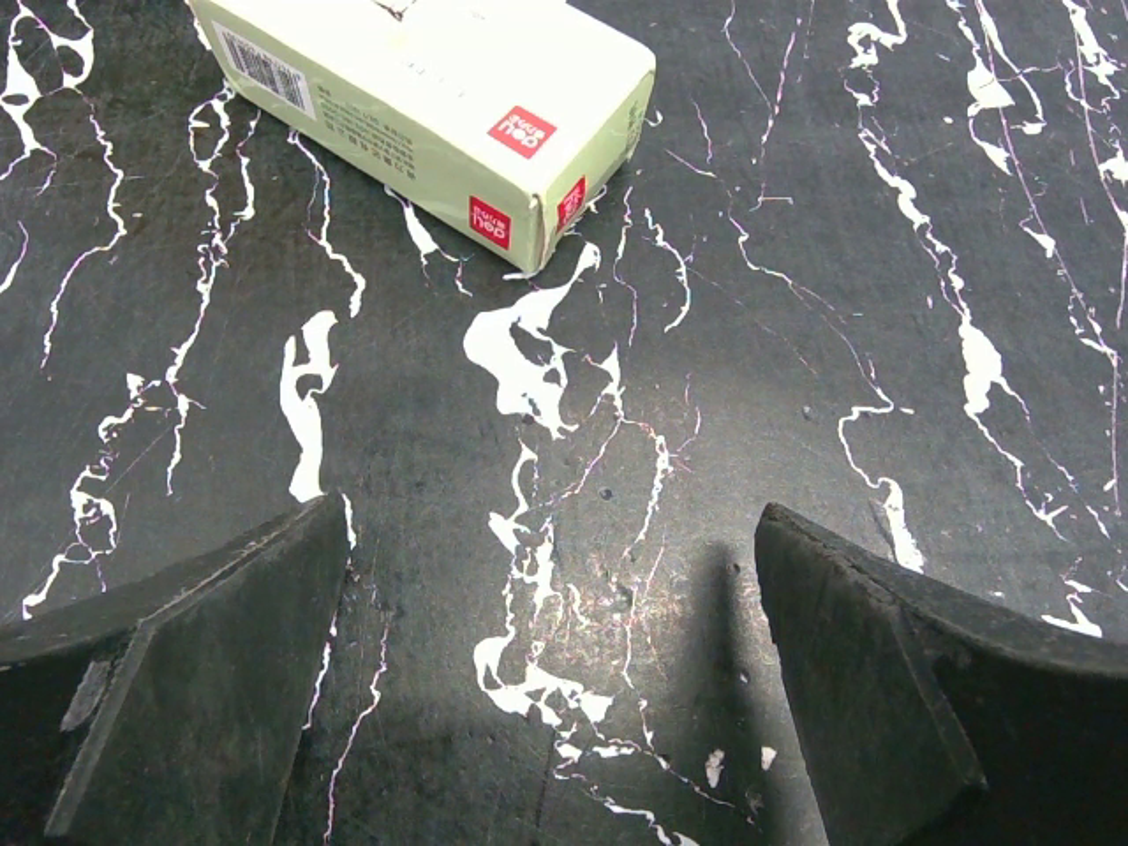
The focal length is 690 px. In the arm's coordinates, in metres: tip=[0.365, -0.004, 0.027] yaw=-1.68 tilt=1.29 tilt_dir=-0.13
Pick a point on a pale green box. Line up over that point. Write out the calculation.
Pale green box: at (432, 106)
Where the gripper would land: (538, 532)
Offset right in the picture ≈ -0.029 m
Offset up in the picture ≈ 0.092 m
Picture right, in the arm's axes = (cos(yaw), sin(yaw)) = (cos(-1.68), sin(-1.68)) = (-0.109, -0.994)
Picture up, in the arm's axes = (-sin(yaw), cos(yaw)) = (0.994, -0.109)
Move = offset right · picture right + offset up · picture up = -0.029 · (-0.109, -0.994) + 0.092 · (0.994, -0.109) = (0.095, 0.019) m
Target = tip + move = (0.365, -0.004) + (0.095, 0.019) = (0.460, 0.015) m
Distance to move = √(0.095² + 0.019²) = 0.097 m
Lined up before the move (within 0.02 m)? 0.097 ≥ 0.02, so no
